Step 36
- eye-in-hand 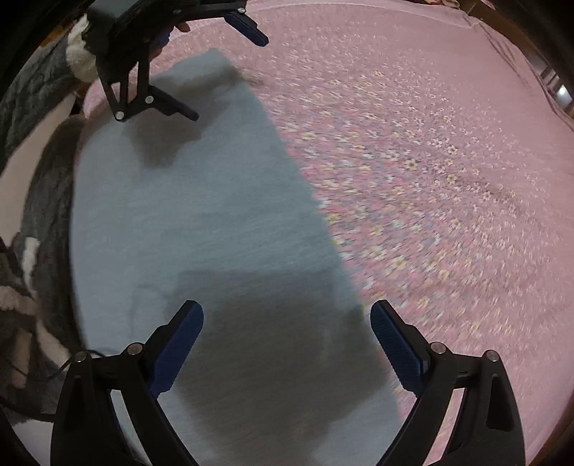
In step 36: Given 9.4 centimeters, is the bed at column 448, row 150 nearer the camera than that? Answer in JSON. {"estimate": false}
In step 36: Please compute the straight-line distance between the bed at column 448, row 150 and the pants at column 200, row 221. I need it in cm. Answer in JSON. {"estimate_cm": 27.0}
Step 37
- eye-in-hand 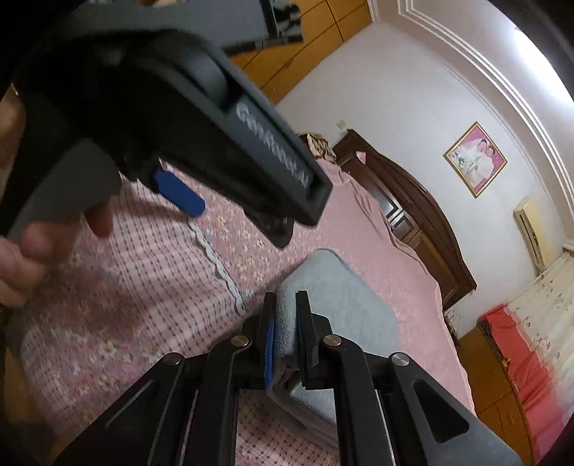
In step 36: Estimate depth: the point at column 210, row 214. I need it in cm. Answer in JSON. {"estimate_cm": 17.6}
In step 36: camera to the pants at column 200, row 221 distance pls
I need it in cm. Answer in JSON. {"estimate_cm": 17.5}
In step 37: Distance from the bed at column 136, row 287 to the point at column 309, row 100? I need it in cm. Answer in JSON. {"estimate_cm": 265.9}
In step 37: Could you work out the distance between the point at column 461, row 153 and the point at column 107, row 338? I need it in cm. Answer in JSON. {"estimate_cm": 280.2}
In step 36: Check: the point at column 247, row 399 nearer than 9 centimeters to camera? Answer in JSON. {"estimate": false}
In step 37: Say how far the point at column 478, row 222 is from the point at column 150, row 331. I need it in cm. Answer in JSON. {"estimate_cm": 275.8}
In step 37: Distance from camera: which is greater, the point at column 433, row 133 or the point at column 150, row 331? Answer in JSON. {"estimate": "point at column 433, row 133"}
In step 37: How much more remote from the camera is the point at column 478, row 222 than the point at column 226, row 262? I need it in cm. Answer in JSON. {"estimate_cm": 153.9}
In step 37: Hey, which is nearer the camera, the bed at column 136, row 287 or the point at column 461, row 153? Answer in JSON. {"estimate": "bed at column 136, row 287"}
